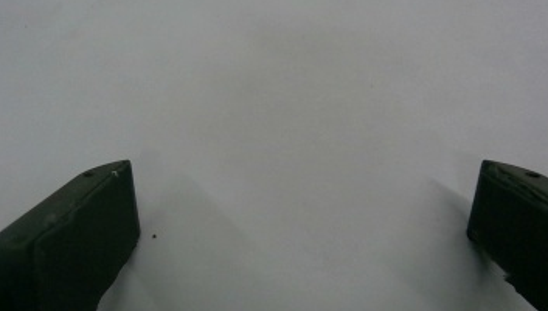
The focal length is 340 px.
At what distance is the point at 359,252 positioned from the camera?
94mm

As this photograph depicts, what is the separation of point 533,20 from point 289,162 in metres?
0.11

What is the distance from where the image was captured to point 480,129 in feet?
0.36

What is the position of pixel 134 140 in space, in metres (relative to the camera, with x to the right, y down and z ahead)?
(-0.045, -0.005, 0.108)

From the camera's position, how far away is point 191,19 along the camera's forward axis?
0.13 meters

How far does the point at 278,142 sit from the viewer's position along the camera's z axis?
0.356 feet

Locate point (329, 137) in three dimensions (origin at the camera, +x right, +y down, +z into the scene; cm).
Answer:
(1.8, -0.6, 10.9)

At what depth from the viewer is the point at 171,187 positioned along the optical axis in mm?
102

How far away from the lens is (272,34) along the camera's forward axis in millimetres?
128

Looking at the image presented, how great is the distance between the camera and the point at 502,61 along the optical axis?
0.12m

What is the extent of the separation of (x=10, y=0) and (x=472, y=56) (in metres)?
0.18

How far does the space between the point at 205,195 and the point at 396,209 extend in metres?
0.06

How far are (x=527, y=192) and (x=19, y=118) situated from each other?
0.14 meters

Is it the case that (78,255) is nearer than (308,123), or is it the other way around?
(78,255)

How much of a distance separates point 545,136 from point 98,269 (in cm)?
13.3

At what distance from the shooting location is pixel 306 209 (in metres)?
0.10

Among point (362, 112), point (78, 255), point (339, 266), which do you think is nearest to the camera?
point (78, 255)

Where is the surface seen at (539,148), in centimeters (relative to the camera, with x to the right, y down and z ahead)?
(8.5, -0.2, 10.7)

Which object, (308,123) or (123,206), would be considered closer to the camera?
(123,206)

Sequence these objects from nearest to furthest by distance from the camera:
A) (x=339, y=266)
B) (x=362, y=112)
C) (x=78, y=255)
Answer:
(x=78, y=255), (x=339, y=266), (x=362, y=112)

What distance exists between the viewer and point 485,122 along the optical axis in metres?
0.11

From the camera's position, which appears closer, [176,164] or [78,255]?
[78,255]

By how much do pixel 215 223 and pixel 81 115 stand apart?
0.06 m
